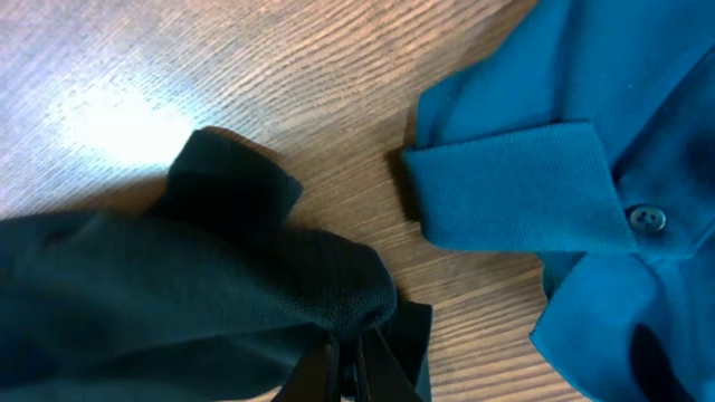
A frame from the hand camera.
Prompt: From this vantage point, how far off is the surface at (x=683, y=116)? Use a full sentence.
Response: The z-distance from the camera to the surface at (x=683, y=116) is 11.9 cm.

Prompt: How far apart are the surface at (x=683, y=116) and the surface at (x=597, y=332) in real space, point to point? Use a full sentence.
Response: The segment joining the surface at (x=683, y=116) and the surface at (x=597, y=332) has a length of 8.8 cm.

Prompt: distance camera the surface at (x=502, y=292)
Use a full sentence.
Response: In camera coordinates, the surface at (x=502, y=292) has a depth of 19.4 cm.

